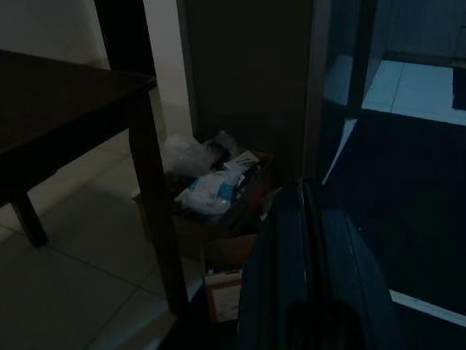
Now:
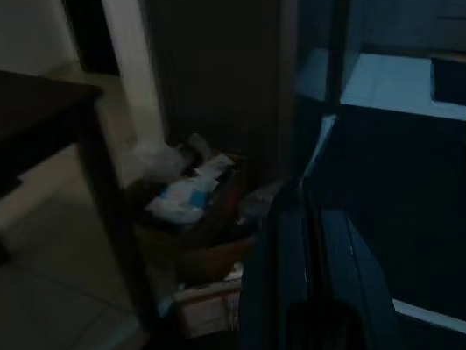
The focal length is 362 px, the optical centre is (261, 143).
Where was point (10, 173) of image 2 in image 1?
[77, 151]
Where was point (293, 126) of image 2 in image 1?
[318, 126]
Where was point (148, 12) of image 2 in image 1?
[185, 13]
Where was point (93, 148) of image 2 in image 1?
[143, 135]
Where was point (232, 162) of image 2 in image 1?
[257, 159]
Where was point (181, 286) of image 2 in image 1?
[211, 271]
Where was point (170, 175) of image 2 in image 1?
[199, 168]
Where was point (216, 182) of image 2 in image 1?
[243, 177]
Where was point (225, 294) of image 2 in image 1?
hidden
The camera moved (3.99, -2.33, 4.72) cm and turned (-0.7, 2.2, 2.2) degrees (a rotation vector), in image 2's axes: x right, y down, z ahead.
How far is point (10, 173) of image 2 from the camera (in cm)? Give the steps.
Match in image 1: (77, 151)
Lens distortion: small
With the camera's turn undone = (77, 151) rotated by (0.7, -2.2, -2.2) degrees = (60, 154)
Disparity in x = 60 − 10 = 50 px
Pixels from centre = 60 − 261 = -201 px
Depth = (focal length × move right − pixels from centre × move ahead) / disparity = (362 × 3.99 − (-201) × 4.72) / 50 = (1444.38 − (-948.72)) / 50 = 2393.1 / 50 = 47.9 cm
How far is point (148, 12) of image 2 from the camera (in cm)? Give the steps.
Match in image 1: (185, 13)
Lens distortion: small
With the camera's turn undone = (185, 13) rotated by (0.7, -2.2, -2.2) degrees = (165, 10)
Disparity in x = 165 − 148 = 17 px
Pixels from centre = 165 − 261 = -96 px
Depth = (focal length × move right − pixels from centre × move ahead) / disparity = (362 × 3.99 − (-96) × 4.72) / 17 = (1444.38 − (-453.12)) / 17 = 1897.5 / 17 = 111.6 cm
